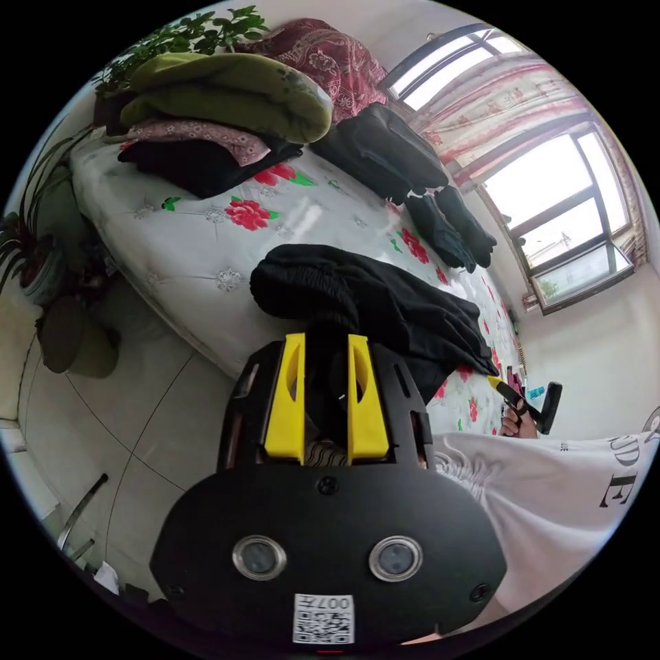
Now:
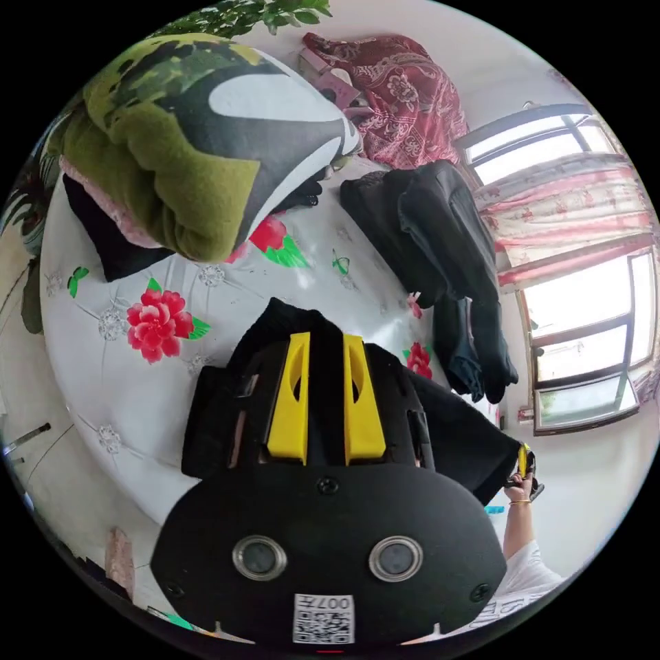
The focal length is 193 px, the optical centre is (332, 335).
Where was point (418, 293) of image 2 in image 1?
[390, 197]
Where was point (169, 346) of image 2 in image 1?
[260, 223]
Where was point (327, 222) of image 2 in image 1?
[313, 163]
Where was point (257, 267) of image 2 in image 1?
[289, 187]
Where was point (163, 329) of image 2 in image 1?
[253, 216]
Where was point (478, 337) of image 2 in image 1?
[447, 213]
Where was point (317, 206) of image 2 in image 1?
[302, 155]
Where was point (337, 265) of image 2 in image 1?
[331, 184]
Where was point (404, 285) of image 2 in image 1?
[378, 194]
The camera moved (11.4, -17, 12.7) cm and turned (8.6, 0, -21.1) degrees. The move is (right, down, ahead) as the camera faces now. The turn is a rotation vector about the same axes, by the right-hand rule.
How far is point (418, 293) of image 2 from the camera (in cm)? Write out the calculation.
In image 1: (390, 197)
Lens distortion: too large to triangulate
Depth ≈ 46.1 cm
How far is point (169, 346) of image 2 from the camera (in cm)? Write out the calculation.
In image 1: (260, 223)
Lens distortion: too large to triangulate
Depth ≈ 15.1 cm
